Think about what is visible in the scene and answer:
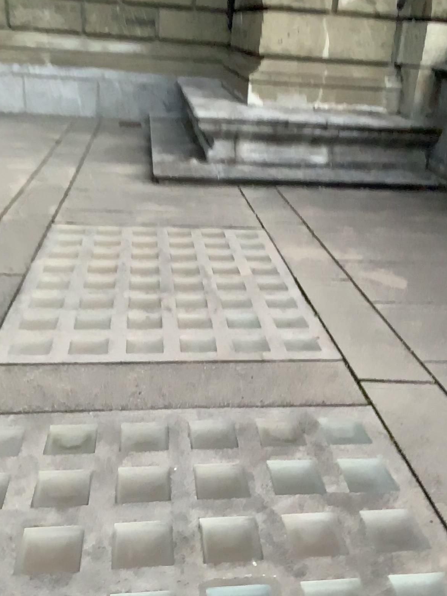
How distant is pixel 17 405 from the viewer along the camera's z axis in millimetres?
2521

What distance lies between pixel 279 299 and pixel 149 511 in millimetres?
1928

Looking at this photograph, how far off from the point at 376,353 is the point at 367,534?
4.25 feet

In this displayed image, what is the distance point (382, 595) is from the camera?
1742 mm

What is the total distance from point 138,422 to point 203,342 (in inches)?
30.4

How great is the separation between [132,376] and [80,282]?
47.6 inches

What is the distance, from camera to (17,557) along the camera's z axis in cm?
182

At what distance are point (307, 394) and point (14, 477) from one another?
1269 mm

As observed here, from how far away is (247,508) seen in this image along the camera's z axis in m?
2.06

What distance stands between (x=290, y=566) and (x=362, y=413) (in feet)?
3.04

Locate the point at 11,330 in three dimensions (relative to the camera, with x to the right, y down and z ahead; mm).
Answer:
(-1083, 169, 3147)

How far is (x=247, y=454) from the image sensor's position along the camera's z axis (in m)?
2.32

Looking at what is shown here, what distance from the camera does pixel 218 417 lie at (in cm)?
253

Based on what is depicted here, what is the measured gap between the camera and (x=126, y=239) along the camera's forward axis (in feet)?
14.9

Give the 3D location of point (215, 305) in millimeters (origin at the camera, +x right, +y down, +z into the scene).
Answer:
(-46, 42, 3587)

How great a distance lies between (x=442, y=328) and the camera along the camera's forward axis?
11.4 ft

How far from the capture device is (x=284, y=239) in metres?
4.77

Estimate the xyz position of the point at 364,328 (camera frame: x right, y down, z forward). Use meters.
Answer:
(0.80, 0.17, 3.41)
